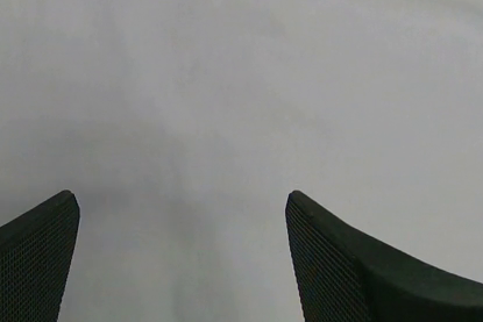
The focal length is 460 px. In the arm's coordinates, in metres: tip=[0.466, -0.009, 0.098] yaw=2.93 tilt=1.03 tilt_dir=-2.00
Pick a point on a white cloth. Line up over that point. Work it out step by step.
White cloth: pixel (180, 42)
Going straight down, the gripper lands at: (132, 199)
Gap right in the image ≈ 0.024 m
Gap up in the image ≈ 0.080 m
Image right, in the arm's axes = (cos(yaw), sin(yaw)) = (cos(2.93), sin(2.93)) = (-0.978, 0.210)
Image up, in the arm's axes = (-sin(yaw), cos(yaw)) = (-0.210, -0.978)
Move = gap right × image right + gap up × image up = 0.024 × (-0.978, 0.210) + 0.080 × (-0.210, -0.978) = (-0.040, -0.073) m
Target = tip + move = (0.466, -0.009) + (-0.040, -0.073) = (0.426, -0.082) m
Length of the move = √((-0.040)² + (-0.073)²) = 0.083 m
Lined up before the move (within 0.02 m)? 0.083 ≥ 0.02, so no
